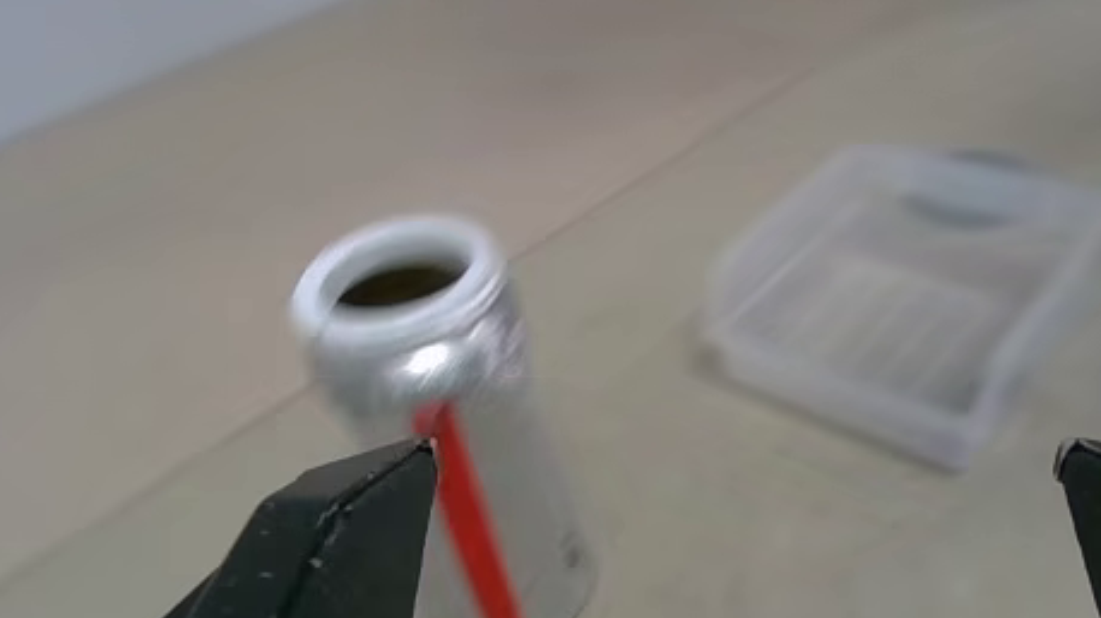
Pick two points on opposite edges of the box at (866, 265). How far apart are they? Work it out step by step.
Actual size ≈ 10.7 cm
Endpoints: (759, 220), (1049, 343)
Size in the image = √((1049 − 759)² + (343 − 220)²) = 315 px
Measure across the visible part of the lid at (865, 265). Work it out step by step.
Actual size ≈ 11.0 cm
Endpoints: (755, 220), (1055, 345)
Size in the image = √((1055 − 755)² + (345 − 220)²) = 325 px
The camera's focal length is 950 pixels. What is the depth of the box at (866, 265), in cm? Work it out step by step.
Depth = focal length × actual size / size in the image = 950 × 10.7 / 315 = 32.3 cm
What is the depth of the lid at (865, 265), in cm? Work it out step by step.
Depth = focal length × actual size / size in the image = 950 × 11.0 / 325 = 32.2 cm
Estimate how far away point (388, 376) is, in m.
0.192
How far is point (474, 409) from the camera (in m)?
0.202
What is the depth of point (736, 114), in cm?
45.0
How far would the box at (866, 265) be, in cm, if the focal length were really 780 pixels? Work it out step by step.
Depth = focal length × actual size / size in the image = 780 × 10.7 / 315 = 26.5 cm
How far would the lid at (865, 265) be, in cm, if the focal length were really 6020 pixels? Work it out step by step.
Depth = focal length × actual size / size in the image = 6020 × 11.0 / 325 = 203.8 cm
